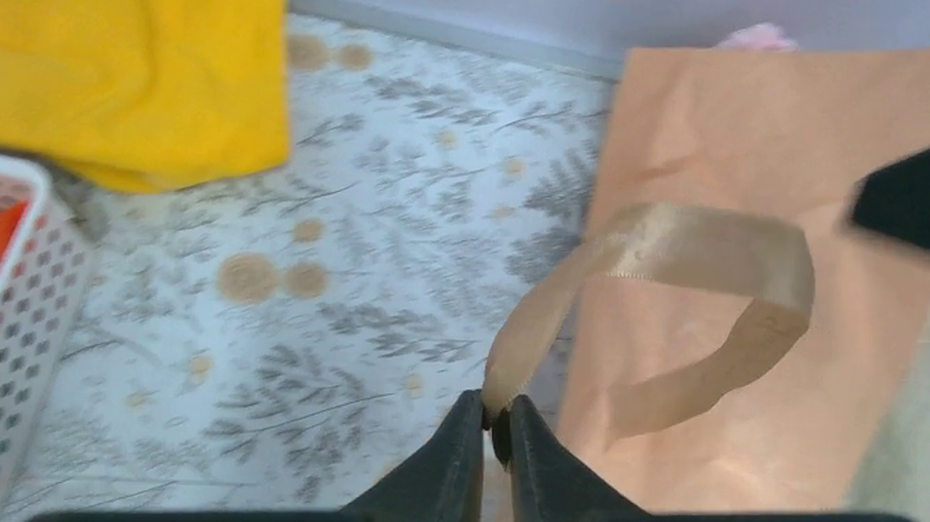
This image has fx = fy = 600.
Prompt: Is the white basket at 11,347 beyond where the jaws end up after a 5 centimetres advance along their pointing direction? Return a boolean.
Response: True

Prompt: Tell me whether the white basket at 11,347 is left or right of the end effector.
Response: Left

